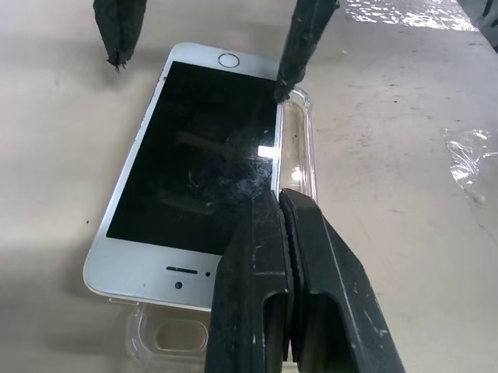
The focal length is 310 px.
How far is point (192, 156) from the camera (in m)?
0.12
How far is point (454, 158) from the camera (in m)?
0.15
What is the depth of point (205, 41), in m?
0.18
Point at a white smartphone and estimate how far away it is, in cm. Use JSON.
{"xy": [205, 155], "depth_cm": 12.3}
